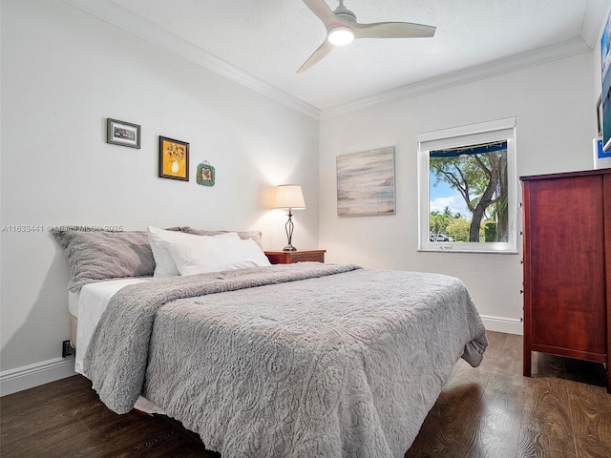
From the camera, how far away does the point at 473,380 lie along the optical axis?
1973mm

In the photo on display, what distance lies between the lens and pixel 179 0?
2264 millimetres

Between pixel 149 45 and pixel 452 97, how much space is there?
2760 mm

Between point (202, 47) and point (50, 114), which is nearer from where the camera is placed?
point (50, 114)

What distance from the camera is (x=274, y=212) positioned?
3701 mm

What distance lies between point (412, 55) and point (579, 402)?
2750 millimetres

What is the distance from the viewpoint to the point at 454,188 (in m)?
3.38

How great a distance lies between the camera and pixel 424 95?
347 centimetres

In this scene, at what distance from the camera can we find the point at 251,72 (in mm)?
3289

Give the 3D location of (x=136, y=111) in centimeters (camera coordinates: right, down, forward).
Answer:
(-126, -88, 248)

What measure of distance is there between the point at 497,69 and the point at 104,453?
3878mm

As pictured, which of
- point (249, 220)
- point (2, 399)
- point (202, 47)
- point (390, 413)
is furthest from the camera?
point (249, 220)

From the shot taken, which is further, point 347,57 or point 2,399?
point 347,57

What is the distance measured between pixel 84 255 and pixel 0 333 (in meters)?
0.60

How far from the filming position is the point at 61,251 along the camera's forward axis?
208 centimetres

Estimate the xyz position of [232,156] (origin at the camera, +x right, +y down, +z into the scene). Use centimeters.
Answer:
(-71, -70, 323)

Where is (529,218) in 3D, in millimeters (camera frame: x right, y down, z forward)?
(1389, -68, 2074)

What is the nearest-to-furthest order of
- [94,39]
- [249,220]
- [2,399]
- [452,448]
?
[452,448] < [2,399] < [94,39] < [249,220]

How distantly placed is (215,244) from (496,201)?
2.58 meters

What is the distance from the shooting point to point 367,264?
3830mm

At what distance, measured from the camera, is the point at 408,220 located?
357cm

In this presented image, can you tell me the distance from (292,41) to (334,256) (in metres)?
2.38

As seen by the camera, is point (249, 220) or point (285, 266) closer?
point (285, 266)
